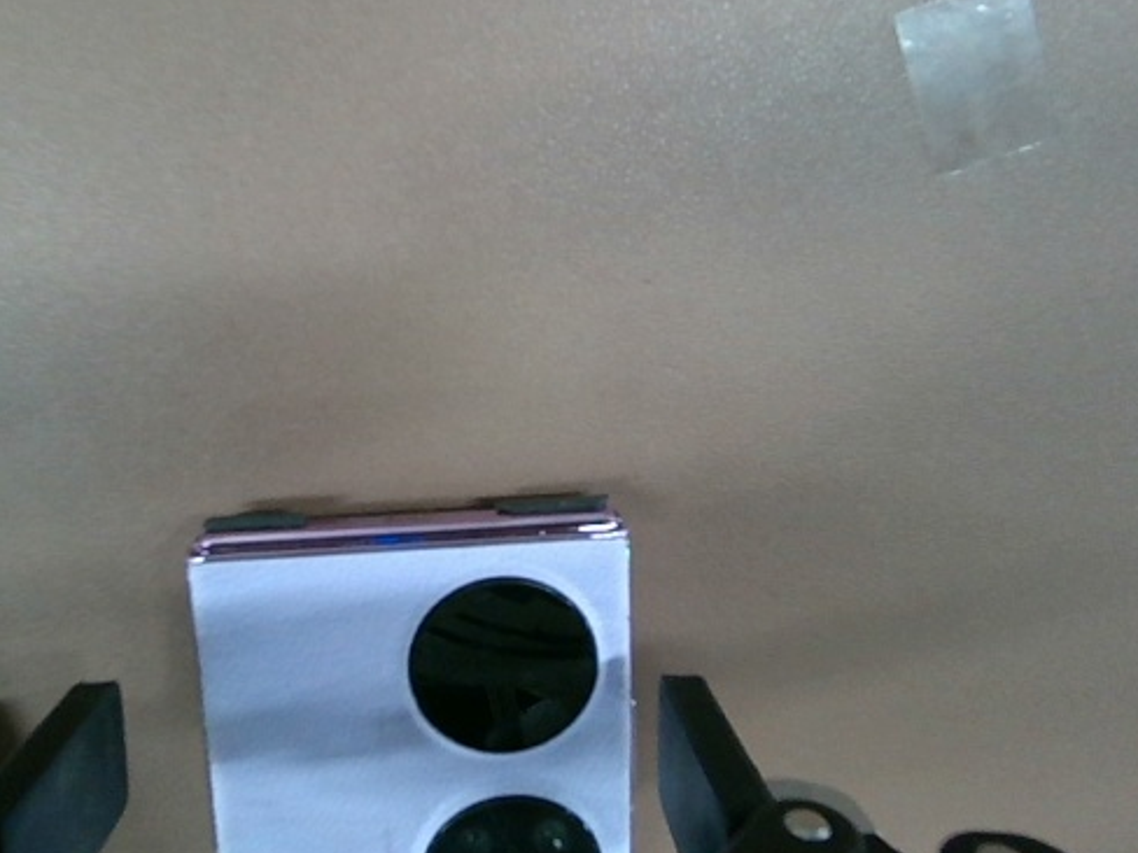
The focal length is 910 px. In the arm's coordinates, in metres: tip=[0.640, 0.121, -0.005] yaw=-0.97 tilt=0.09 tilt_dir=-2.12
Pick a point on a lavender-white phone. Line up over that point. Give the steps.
Lavender-white phone: at (411, 718)
Spot straight below the gripper: (396, 696)
Error right in the picture ≈ 0.003 m
Error up in the picture ≈ 0.002 m
Picture right, in the arm's axes = (cos(yaw), sin(yaw)) = (cos(-0.97), sin(-0.97)) = (0.565, -0.825)
Picture up, in the arm's axes = (-sin(yaw), cos(yaw)) = (0.825, 0.565)
Move = error right × picture right + error up × picture up = 0.003 × (0.565, -0.825) + 0.002 × (0.825, 0.565) = (0.003, -0.001) m
Goal = tip + move = (0.640, 0.121) + (0.003, -0.001) = (0.643, 0.120) m
Distance to move = √(0.003² + (-0.001)²) = 0.003 m
Lined up to begin with (within 0.02 m)? 0.003 < 0.02, so yes
